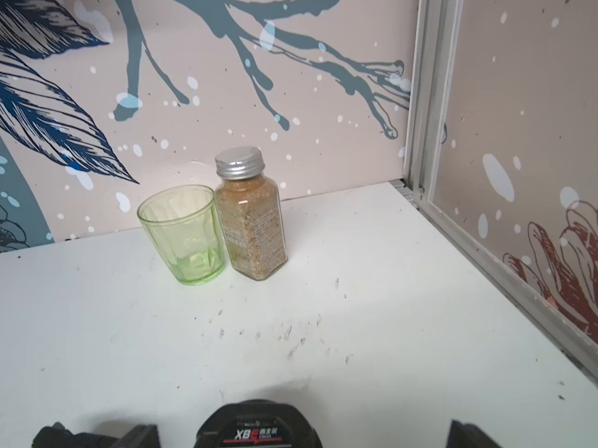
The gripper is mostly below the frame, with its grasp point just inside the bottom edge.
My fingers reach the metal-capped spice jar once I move 5.1 centimeters to the left, 1.8 centimeters up and 20.7 centimeters forward.
